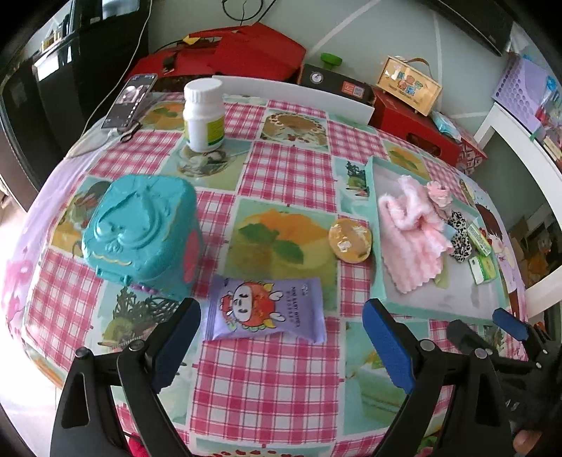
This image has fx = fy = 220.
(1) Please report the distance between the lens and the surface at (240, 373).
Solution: 15 cm
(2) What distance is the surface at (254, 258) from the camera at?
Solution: 21 cm
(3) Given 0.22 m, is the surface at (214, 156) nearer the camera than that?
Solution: no
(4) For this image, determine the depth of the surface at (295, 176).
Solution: 28 cm
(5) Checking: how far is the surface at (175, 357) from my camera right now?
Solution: 7 cm
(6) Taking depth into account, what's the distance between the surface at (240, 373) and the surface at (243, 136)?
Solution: 32 cm
